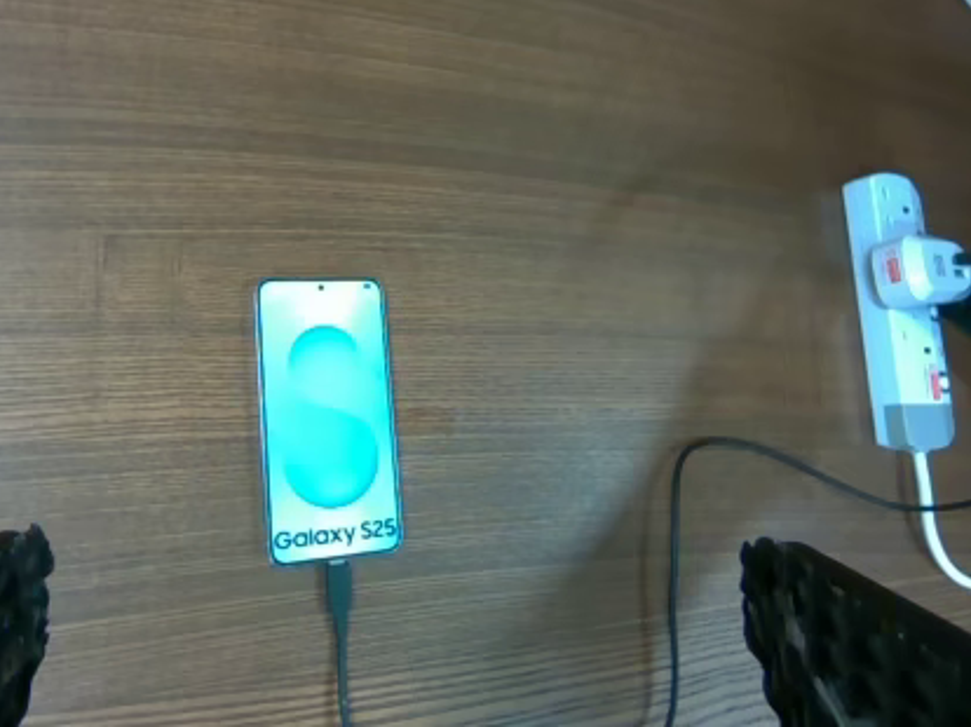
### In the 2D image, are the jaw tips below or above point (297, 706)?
above

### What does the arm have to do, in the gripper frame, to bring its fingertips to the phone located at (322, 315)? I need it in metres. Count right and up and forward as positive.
-0.046, -0.110, 0.291

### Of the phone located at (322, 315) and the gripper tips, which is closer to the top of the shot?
the phone located at (322, 315)

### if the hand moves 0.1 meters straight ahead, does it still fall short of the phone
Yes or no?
yes

